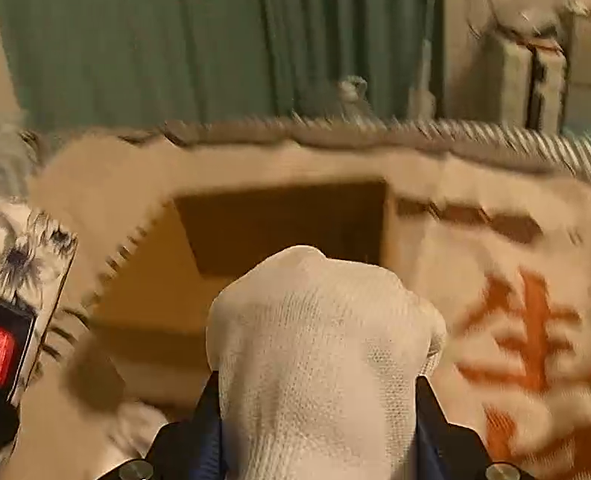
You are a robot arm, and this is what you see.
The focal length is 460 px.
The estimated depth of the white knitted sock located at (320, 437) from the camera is 9 cm.
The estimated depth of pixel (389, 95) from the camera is 226 cm.
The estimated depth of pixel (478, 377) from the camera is 35 cm.
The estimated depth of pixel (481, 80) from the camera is 199 cm.
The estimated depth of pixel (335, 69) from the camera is 227 cm.
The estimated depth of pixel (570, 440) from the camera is 25 cm.
